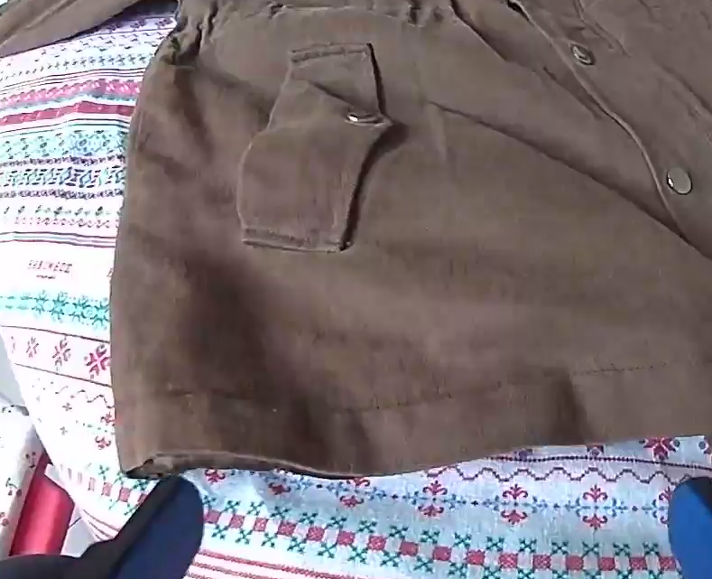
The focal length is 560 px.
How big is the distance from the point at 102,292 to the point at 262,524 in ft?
0.512

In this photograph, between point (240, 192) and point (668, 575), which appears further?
point (240, 192)

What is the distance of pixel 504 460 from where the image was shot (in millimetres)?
195

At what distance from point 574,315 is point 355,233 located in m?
0.106

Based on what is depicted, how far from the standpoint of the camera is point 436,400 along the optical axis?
0.697ft

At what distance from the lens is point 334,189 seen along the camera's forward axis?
10.00 inches

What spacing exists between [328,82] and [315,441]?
220 mm

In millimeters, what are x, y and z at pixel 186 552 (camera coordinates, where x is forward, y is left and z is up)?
(98, 35, -51)

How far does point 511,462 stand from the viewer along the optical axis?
0.194 m

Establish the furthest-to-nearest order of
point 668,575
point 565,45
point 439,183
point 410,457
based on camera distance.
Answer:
point 565,45
point 439,183
point 410,457
point 668,575

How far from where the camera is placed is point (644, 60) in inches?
13.12

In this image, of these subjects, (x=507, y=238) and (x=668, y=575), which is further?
(x=507, y=238)

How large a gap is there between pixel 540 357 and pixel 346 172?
11.9 cm

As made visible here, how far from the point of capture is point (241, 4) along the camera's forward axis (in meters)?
0.373

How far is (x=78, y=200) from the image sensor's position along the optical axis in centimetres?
32.7

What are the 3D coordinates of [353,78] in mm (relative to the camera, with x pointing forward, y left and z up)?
(321, 4, 128)

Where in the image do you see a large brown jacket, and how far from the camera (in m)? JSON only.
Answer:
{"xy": [502, 184], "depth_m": 0.242}

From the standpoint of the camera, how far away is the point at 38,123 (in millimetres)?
390
